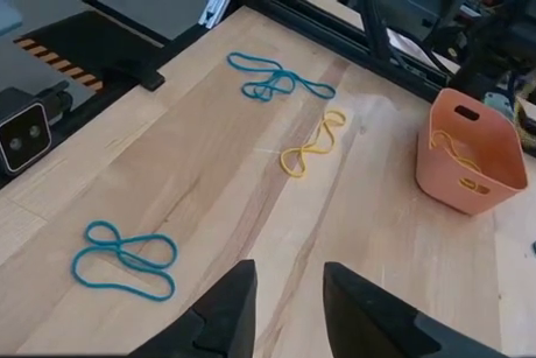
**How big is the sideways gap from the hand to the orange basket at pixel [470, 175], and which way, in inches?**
8 in right

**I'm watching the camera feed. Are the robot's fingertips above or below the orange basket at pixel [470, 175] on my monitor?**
Below

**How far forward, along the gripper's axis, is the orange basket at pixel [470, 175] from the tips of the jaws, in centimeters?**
Roughly 27 cm

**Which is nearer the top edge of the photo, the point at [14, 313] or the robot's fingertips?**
The robot's fingertips

